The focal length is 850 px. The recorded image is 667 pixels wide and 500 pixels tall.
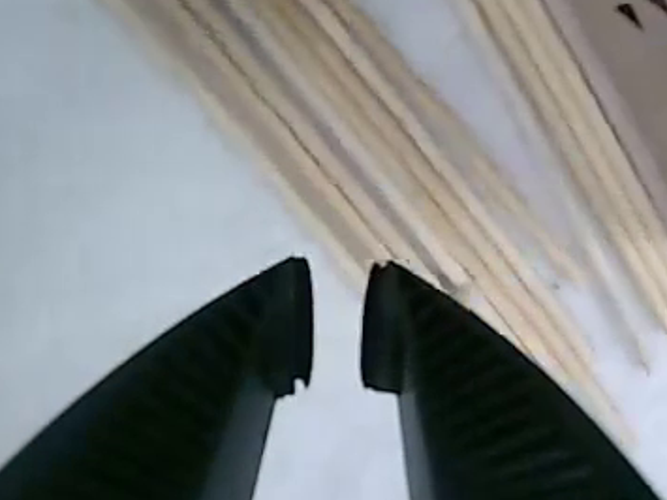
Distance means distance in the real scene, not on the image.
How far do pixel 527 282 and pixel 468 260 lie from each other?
0.02m

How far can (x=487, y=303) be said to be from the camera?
0.843 ft

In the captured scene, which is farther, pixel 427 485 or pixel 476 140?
pixel 476 140

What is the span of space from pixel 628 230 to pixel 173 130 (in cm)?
13.9

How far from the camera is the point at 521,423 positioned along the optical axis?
10.1 cm

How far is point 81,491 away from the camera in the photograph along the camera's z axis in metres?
0.09

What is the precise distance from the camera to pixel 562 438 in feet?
0.32

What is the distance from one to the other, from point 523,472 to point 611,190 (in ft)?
0.60

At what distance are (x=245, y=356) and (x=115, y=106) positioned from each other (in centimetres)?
14.5

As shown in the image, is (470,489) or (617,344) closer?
(470,489)

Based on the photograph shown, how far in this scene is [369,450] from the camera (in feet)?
0.84

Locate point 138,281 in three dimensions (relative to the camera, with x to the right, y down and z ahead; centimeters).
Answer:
(-5.5, 0.9, 24.2)

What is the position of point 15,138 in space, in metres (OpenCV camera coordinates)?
(-0.088, -0.031, 0.236)

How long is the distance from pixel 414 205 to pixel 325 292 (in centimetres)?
3.6

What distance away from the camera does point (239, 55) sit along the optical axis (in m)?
0.24

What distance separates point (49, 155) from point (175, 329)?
13.6 cm

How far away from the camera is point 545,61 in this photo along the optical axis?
0.25 m

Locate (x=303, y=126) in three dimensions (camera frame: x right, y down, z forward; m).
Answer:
(-0.009, -0.036, 0.247)

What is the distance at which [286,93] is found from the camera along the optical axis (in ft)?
0.81

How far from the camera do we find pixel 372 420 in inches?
10.05

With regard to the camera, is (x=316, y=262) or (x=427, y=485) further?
(x=316, y=262)
